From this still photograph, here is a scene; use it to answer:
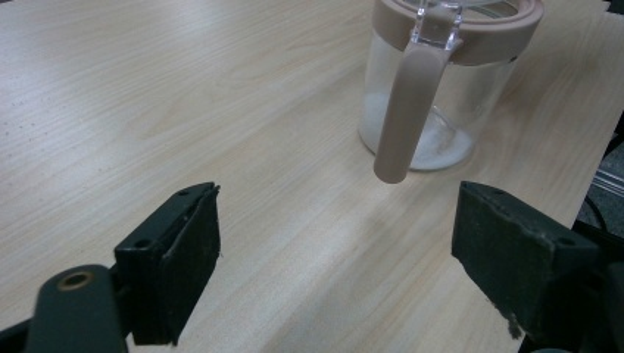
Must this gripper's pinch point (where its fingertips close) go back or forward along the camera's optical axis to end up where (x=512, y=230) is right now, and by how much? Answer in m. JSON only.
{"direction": "back", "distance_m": 0.039}

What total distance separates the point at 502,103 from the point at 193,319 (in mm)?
269

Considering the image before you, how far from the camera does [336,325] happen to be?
0.478ft

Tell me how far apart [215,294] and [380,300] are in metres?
0.080

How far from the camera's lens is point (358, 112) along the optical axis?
0.249 metres

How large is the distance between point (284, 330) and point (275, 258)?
0.036 meters

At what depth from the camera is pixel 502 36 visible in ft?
0.452

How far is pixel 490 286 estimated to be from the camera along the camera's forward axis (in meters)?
0.083

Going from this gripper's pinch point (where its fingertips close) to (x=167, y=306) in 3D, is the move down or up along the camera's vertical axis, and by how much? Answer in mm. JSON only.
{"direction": "down", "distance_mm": 20}

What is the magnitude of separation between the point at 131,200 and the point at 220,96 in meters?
0.111

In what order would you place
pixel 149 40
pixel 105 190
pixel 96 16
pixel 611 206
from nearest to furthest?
pixel 105 190
pixel 149 40
pixel 96 16
pixel 611 206

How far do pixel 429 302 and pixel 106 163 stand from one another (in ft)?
0.691

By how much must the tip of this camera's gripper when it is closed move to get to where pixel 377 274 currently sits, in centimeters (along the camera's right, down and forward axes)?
(2.4, 4.2, 4.9)

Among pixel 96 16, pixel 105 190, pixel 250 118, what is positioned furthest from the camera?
pixel 96 16

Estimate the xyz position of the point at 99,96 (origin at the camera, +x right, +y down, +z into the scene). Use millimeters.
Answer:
(-173, -65, 257)

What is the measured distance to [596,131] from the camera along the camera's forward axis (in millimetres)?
237

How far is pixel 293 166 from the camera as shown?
0.689ft

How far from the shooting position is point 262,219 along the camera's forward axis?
0.183 meters

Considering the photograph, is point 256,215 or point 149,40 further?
point 149,40

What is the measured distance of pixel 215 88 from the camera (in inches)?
10.48

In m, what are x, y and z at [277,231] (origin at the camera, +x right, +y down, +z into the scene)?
(-0.019, 0.031, 0.178)

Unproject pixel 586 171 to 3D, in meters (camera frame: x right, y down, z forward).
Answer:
(0.182, -0.004, 0.210)

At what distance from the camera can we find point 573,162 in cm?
21.5

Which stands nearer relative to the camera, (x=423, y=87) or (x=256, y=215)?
(x=423, y=87)

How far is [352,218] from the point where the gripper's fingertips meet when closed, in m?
0.074

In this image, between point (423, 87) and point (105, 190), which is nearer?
point (423, 87)

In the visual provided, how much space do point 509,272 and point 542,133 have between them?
8.27 inches
